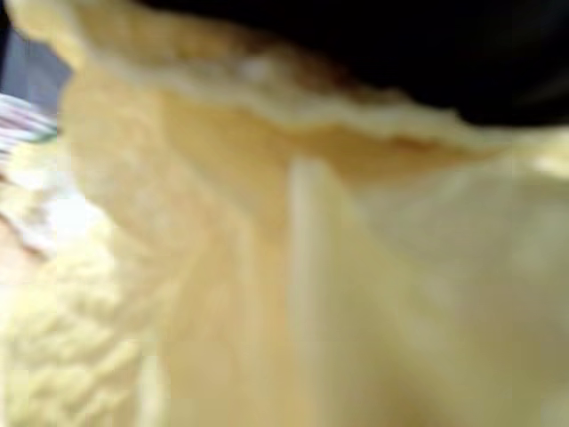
How far is it from the spot at (x=404, y=99) over to the cabbage at (x=267, y=284)? Answer in metres. Format: JSON
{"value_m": 0.117}

How far off is the spot at (x=157, y=386) from whoever took this picture? Answer in metres. Format: JSON
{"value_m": 0.131}

How far away does the spot at (x=404, y=99) sit from the point where this was shot? Answer in metres. Format: JSON
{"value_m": 0.136}

Please estimate how far the spot at (x=157, y=386) lies from the spot at (x=498, y=47). Answer in metres. Format: JSON
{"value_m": 0.210}

How far would I have to move to get from the spot at (x=388, y=392) to the spot at (x=209, y=22) in a straight line? Answer in metres. Format: JSON
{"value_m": 0.181}

What distance separates the cabbage at (x=267, y=284) from the camera? Answer in metres. Format: JSON
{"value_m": 0.138}

Camera distance of the spot at (x=498, y=47)? Answer in metres. Format: JSON
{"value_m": 0.105}

